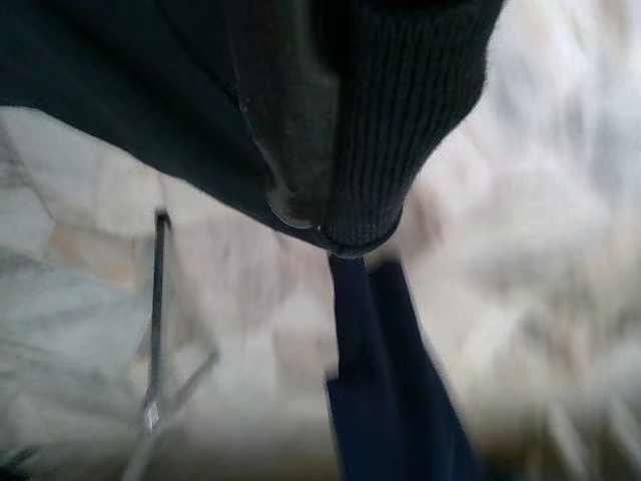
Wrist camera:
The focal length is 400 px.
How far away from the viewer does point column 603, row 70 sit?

The estimated depth of point column 603, row 70 from the camera is 686 mm.

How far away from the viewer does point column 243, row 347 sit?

The estimated depth of point column 243, row 347 from the camera is 1002 mm.

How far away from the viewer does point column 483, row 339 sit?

The estimated depth of point column 483, row 339 from the camera is 1038 mm.

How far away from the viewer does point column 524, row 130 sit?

The estimated depth of point column 524, row 130 from the camera is 738 mm.

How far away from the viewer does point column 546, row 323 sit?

The estimated depth of point column 546, row 323 from the camera is 1021 mm.

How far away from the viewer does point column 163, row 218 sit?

The estimated depth of point column 163, row 218 from the camera is 803 mm.

